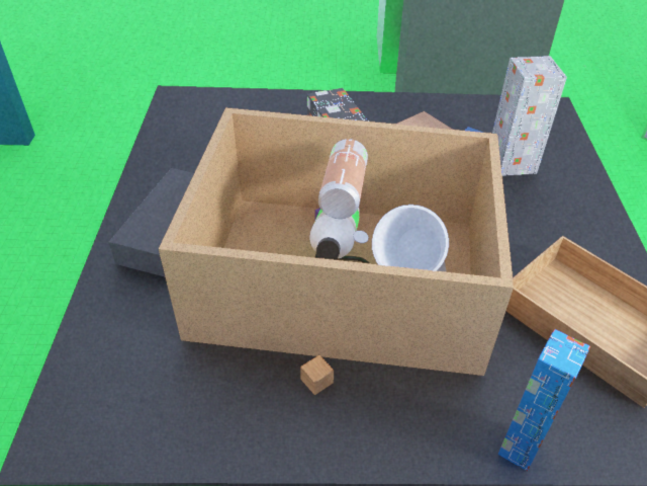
Let me check the distance from the can at pixel (343,179) to the spot at (133,192). (in centimeters) Use a full sentence.
Going straight from the can at pixel (343,179) to the spot at (133,192) covers 42.5 cm.
Depth to the tray at pixel (606,318), please. (in centimeters) Use a full sentence.
The camera is separated from the tray at pixel (606,318) by 85.8 cm.
Which lies at the greater depth: the spot at (462,266) or the bottle at pixel (334,235)? Use a full sentence.
Comparing the spot at (462,266) with the bottle at pixel (334,235), the object at greater depth is the spot at (462,266).
The spot at (133,192) — depth, in centimeters? Use a full sentence.
The camera sees the spot at (133,192) at a depth of 104.8 cm.
